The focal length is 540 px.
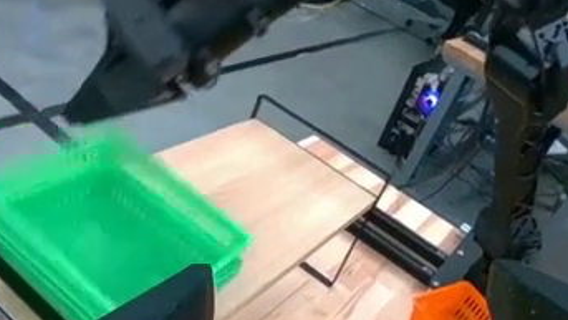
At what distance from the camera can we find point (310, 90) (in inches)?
141.57

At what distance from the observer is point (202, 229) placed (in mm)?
414

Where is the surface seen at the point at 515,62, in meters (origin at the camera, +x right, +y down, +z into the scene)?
(0.224, -0.094, 0.515)

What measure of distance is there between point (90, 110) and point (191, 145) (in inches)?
10.80

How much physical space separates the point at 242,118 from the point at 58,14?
1423mm

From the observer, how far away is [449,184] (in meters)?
2.905

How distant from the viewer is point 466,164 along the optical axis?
3.152 m

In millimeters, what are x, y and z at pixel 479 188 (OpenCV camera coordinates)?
(1099, 159, 2972)

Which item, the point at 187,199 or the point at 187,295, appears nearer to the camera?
the point at 187,295

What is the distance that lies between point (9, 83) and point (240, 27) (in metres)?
2.652

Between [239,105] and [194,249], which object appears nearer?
[194,249]

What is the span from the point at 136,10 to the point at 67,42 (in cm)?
314.6

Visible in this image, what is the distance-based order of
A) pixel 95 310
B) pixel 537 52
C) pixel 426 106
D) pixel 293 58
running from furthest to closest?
pixel 293 58 > pixel 426 106 > pixel 537 52 > pixel 95 310

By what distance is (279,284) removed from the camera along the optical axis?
2.309 feet

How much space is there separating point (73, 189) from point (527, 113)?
429mm

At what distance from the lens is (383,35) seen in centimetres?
513.0

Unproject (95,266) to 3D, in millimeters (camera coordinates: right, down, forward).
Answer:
(-146, 82, 416)

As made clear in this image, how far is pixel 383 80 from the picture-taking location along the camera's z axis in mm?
4180

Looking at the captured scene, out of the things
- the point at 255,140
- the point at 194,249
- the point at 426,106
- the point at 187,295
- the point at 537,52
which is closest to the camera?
the point at 187,295

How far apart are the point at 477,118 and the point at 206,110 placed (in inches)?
70.57

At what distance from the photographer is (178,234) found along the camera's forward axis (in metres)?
0.427

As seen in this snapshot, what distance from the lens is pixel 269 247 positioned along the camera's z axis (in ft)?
1.724

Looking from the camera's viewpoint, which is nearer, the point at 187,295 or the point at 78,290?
the point at 187,295
